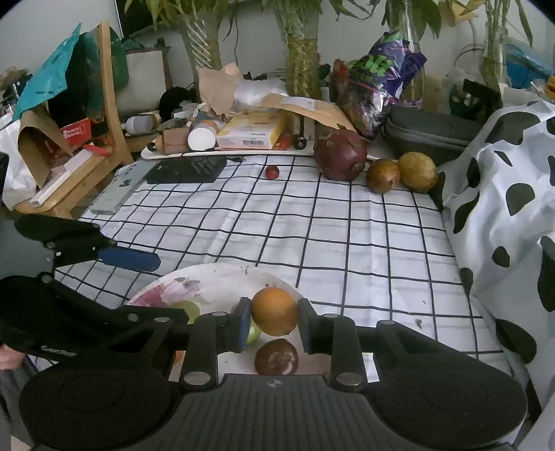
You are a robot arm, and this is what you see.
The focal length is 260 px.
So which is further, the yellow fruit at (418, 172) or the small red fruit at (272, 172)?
the small red fruit
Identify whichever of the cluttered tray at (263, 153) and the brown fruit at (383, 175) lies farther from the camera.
the cluttered tray
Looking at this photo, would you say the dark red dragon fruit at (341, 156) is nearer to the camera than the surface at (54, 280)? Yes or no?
no
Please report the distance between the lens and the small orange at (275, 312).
13.4 centimeters
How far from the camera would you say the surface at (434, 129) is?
30.8 centimeters
